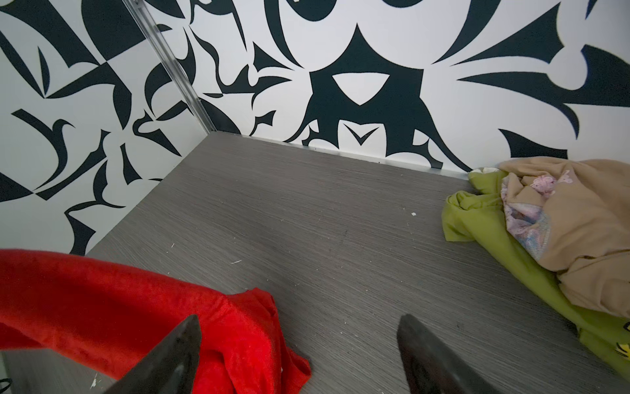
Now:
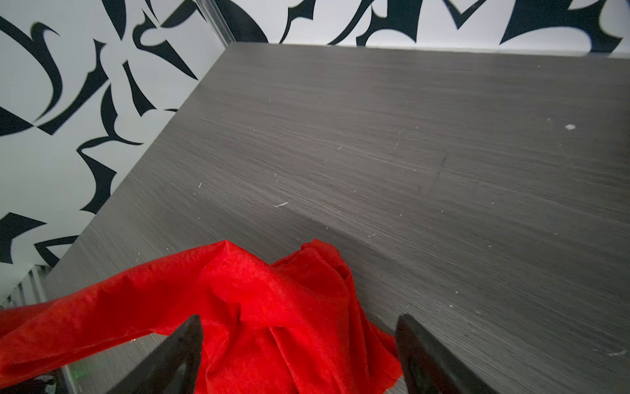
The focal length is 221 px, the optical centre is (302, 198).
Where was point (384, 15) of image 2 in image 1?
[317, 131]
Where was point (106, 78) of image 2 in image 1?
[104, 156]
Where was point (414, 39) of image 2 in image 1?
[338, 147]
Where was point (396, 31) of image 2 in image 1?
[326, 141]
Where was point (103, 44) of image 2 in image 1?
[108, 133]
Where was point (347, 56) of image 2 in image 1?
[294, 153]
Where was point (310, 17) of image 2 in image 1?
[270, 124]
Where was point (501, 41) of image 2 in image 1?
[385, 156]
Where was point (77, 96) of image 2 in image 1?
[76, 169]
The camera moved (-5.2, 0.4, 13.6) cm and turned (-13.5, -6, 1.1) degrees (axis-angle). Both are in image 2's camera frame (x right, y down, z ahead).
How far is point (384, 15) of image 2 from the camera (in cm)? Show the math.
In image 1: (317, 131)
Lens distortion: small, but non-square pixels can throw off triangulation
Depth ≈ 40.2 cm
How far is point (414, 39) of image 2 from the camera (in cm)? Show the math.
In image 1: (338, 147)
Lens distortion: small, but non-square pixels can throw off triangulation
Depth ≈ 40.4 cm
